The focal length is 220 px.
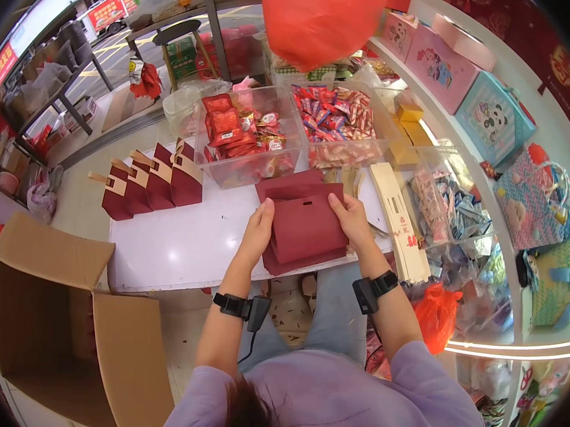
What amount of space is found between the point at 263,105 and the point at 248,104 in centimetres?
12.5

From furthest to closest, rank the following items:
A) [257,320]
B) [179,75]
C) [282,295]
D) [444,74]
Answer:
[179,75]
[282,295]
[444,74]
[257,320]

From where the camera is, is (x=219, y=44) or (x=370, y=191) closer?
(x=370, y=191)

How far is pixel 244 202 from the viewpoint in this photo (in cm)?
57.3

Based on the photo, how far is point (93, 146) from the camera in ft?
4.407

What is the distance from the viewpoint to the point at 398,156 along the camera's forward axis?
55.2cm

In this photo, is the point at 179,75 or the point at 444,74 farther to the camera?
the point at 179,75

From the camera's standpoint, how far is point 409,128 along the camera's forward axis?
629 millimetres

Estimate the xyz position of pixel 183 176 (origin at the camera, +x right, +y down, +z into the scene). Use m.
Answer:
(-0.267, -0.097, 0.524)

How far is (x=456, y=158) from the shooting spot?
623mm

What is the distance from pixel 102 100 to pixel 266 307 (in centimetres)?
286.0

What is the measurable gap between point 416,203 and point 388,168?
13.3 cm

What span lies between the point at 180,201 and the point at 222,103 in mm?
299

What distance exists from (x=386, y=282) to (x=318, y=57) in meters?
0.801

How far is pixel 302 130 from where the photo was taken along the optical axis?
47.4cm

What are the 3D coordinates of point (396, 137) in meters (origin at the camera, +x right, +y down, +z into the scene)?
(0.303, -0.205, 0.512)

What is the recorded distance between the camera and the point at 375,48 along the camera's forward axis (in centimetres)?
80.4

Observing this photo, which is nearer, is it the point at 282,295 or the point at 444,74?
the point at 444,74

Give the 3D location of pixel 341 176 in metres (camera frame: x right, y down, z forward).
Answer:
(0.154, -0.100, 0.574)

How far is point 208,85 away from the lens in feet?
2.777

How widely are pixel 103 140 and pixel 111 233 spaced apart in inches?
61.28

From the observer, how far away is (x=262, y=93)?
106.5 centimetres

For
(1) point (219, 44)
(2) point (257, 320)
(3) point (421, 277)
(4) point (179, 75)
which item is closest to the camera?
(2) point (257, 320)
